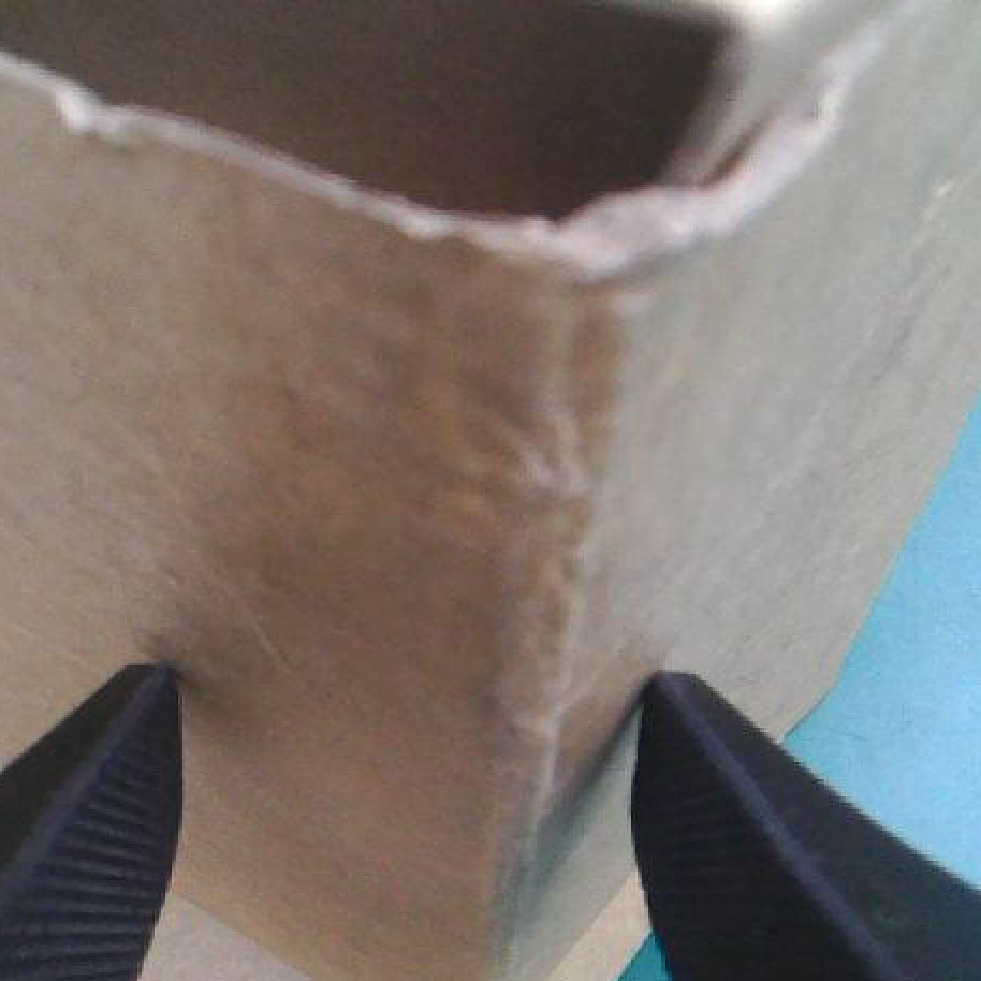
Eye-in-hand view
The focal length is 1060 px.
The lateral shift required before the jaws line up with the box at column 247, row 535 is 0.015 m left.
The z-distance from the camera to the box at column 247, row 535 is 0.094 m.
